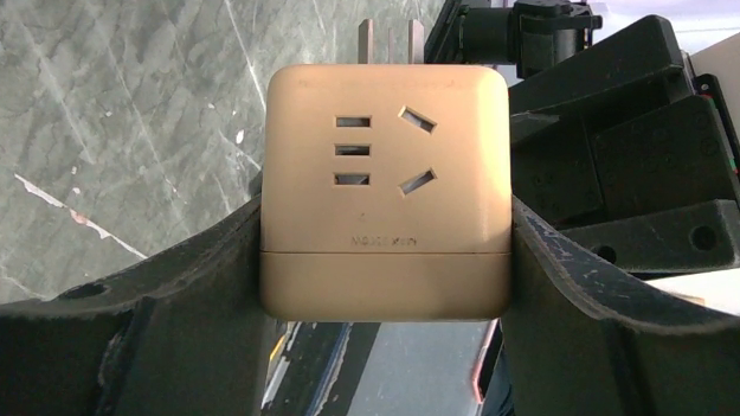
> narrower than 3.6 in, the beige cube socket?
Yes.
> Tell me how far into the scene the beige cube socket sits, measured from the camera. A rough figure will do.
4 in.
